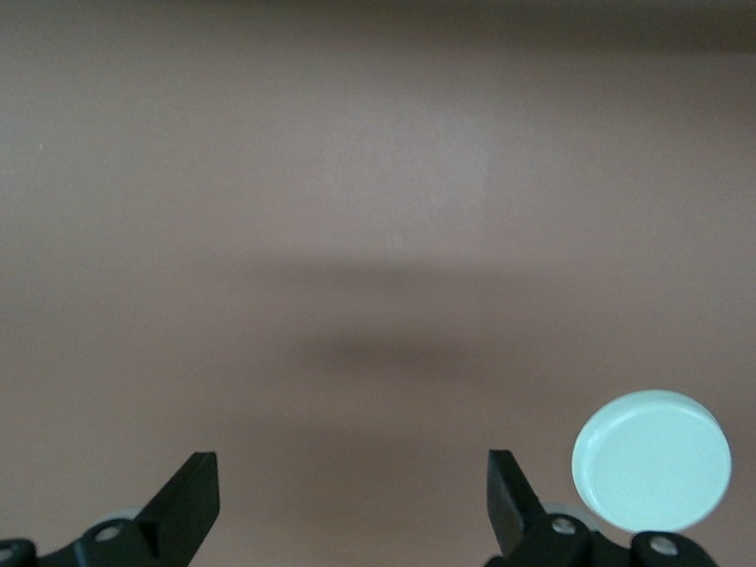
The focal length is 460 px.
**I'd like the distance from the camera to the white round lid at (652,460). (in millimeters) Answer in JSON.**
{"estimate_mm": 521}

